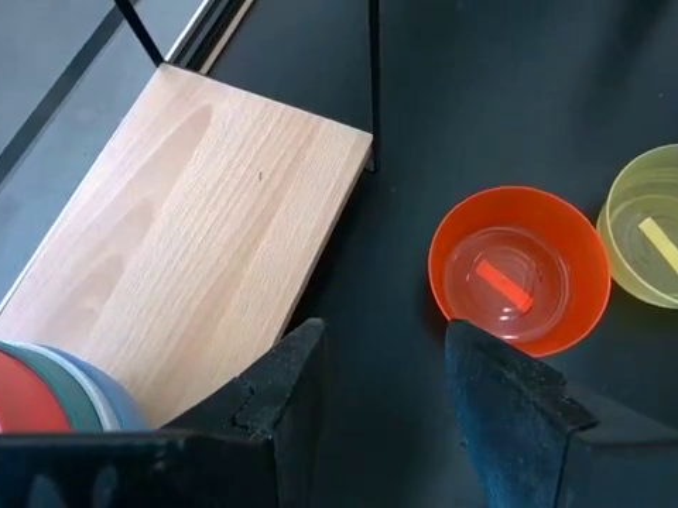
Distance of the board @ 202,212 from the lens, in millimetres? 340mm
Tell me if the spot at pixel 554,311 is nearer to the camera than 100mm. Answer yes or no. No
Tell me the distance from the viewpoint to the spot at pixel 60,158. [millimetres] 1448mm
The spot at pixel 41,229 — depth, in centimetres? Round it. 138cm
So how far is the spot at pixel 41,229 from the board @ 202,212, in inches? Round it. 51in
